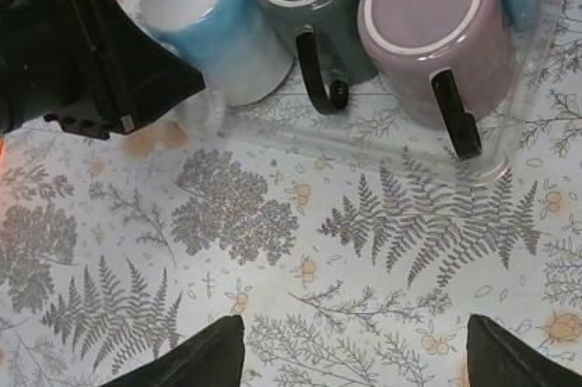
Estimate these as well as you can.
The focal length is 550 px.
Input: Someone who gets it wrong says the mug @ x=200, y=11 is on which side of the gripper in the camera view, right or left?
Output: right
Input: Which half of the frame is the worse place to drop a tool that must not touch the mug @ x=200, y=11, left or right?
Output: left
